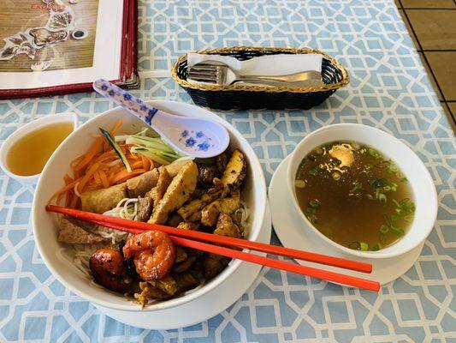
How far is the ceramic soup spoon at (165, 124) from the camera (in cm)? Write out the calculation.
Edge pixels: (93, 88), (229, 139)
Actual size across the line of sight: about 14.2 cm
Apparent size = sqrt((229 - 93)^2 + (139 - 88)^2) = 145 px
Focal length: about 360 px
Distance = focal length * actual size / apparent size = 360 * 14.2 / 145 = 35.3 cm
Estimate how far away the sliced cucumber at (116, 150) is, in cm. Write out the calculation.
Edge pixels: (102, 128), (132, 171)
Actual size across the line of sight: about 5.1 cm
Apparent size = sqrt((132 - 102)^2 + (171 - 128)^2) = 52 px
Distance = focal length * actual size / apparent size = 360 * 5.1 / 52 = 35.3 cm
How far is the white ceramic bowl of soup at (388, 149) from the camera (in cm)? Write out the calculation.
Edge pixels: (289, 190), (435, 190)
Actual size across the line of sight: about 14.1 cm
Apparent size = 435 - 289 = 146 px
Distance = focal length * actual size / apparent size = 360 * 14.1 / 146 = 34.8 cm
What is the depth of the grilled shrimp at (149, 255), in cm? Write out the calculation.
Edge pixels: (122, 253), (176, 253)
Actual size across the line of sight: about 4.0 cm
Apparent size = 176 - 122 = 54 px
Distance = focal length * actual size / apparent size = 360 * 4.0 / 54 = 26.7 cm
